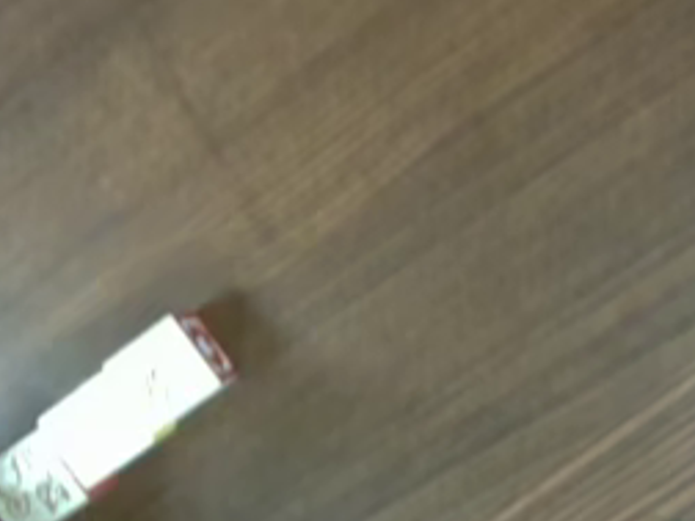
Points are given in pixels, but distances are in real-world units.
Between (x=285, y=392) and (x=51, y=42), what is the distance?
0.502 feet

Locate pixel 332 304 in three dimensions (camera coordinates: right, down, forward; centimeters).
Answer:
(-0.5, 1.6, 32.5)

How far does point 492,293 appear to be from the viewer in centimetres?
31.9

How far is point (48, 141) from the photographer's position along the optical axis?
33.9 centimetres

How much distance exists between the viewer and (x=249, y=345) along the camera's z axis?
0.328 metres

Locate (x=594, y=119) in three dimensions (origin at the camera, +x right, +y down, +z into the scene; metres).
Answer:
(0.088, -0.049, 0.317)

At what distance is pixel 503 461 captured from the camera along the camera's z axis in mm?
317

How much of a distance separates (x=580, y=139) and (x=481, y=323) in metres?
0.074

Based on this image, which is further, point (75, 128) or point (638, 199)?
point (75, 128)

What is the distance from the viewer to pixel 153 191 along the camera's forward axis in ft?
1.095

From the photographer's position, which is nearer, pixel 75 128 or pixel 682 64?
pixel 682 64

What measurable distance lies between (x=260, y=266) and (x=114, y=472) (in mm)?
88

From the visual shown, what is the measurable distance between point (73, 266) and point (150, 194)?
0.039 meters

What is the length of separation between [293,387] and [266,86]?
0.109m

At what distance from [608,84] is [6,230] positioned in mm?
224

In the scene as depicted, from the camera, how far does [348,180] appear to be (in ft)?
1.070

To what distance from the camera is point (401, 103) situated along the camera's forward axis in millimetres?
325

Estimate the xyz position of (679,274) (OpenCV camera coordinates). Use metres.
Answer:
(0.118, 0.005, 0.312)

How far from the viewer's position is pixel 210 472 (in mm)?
328

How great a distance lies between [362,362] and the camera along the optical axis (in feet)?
1.060
